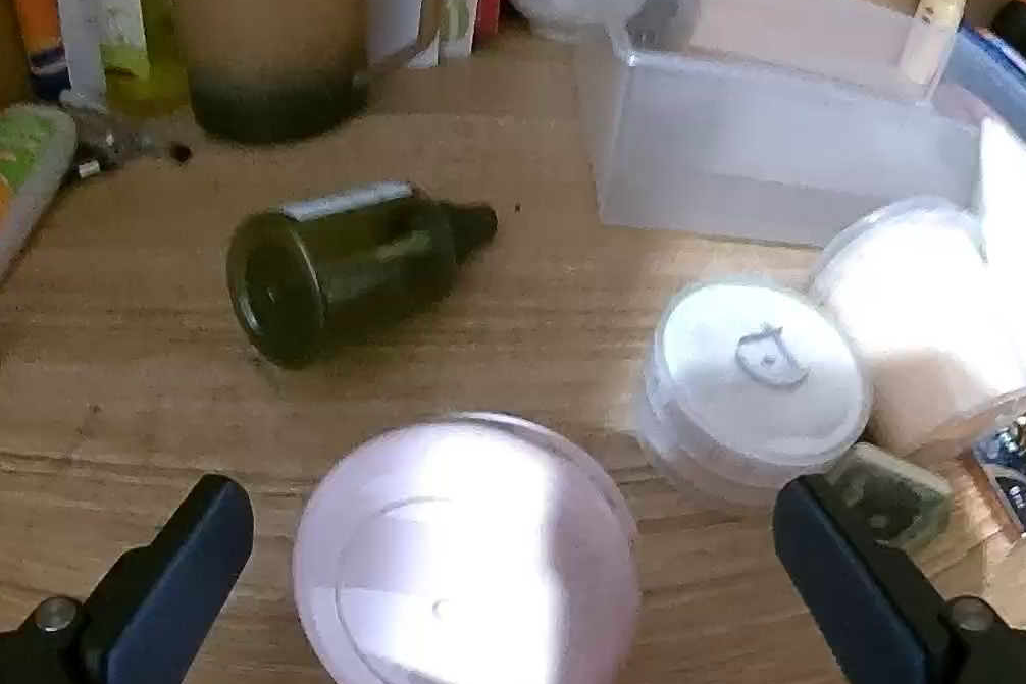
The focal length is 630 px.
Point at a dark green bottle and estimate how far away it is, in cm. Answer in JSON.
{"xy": [352, 271], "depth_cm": 15.5}
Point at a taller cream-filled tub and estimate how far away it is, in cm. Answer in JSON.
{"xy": [918, 317], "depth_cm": 13.9}
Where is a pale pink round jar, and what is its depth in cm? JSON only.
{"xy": [466, 577], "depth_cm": 9.3}
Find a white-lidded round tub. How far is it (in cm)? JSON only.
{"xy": [755, 373], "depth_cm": 14.9}
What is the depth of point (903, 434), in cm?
14.4
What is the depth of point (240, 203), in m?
0.231
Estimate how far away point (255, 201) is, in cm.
23.2
